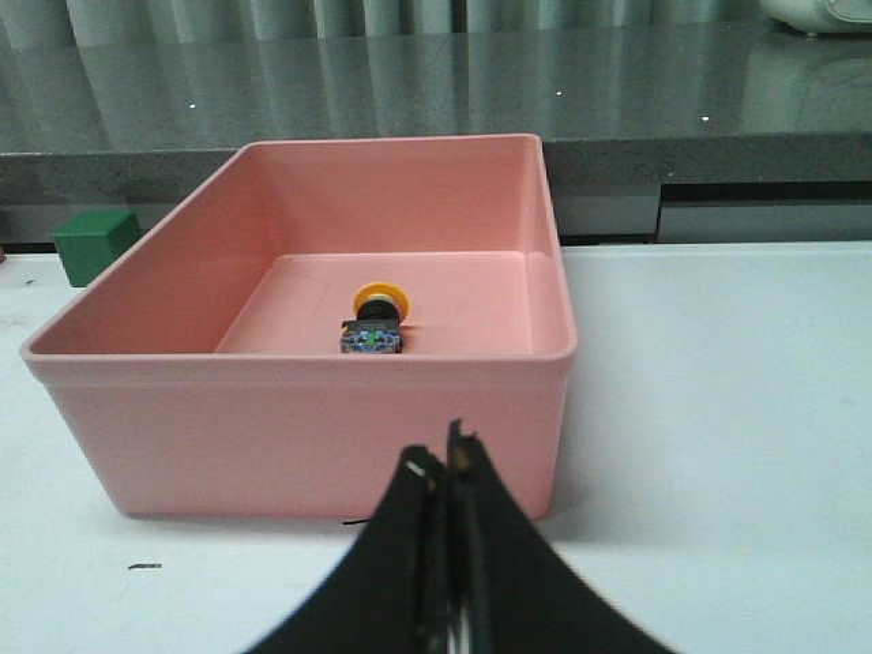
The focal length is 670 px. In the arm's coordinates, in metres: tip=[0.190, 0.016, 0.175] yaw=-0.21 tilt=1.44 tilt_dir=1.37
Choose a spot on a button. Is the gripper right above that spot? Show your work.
Button: pixel (375, 320)
Spot straight below the gripper: below the image
Gap right in the image ≈ -0.051 m
Gap up in the image ≈ 0.291 m
Image right, in the arm's axes = (cos(yaw), sin(yaw)) = (cos(-0.21), sin(-0.21)) = (0.978, -0.208)
Image up, in the arm's axes = (-sin(yaw), cos(yaw)) = (0.208, 0.978)
Move = gap right × image right + gap up × image up = -0.051 × (0.978, -0.208) + 0.291 × (0.208, 0.978) = (0.011, 0.295) m
New position = tip + move = (0.190, 0.016) + (0.011, 0.295) = (0.201, 0.311) m
Length of the move = √(0.011² + 0.295²) = 0.295 m
Lined up (within 0.02 m)? 0.295 ≥ 0.02, so no
